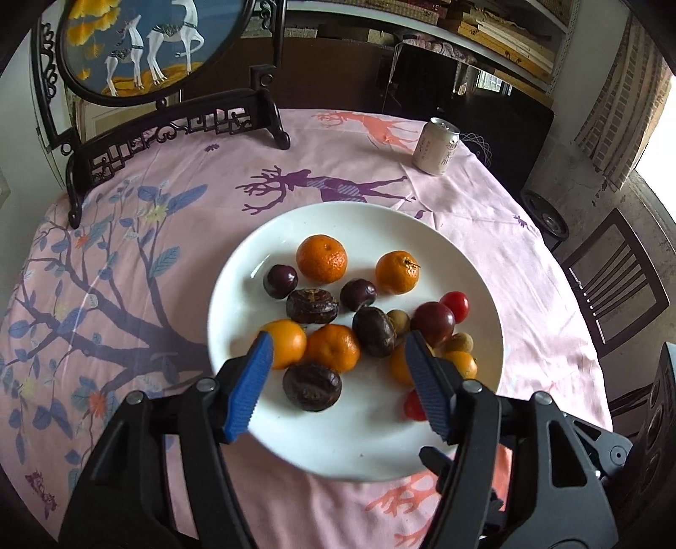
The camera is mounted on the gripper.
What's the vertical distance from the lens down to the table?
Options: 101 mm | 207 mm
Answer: 207 mm
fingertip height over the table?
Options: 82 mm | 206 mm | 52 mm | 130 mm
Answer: 82 mm
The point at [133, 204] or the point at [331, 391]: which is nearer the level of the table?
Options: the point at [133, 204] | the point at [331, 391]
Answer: the point at [133, 204]
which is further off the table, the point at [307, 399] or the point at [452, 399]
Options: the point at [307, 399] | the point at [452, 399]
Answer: the point at [452, 399]
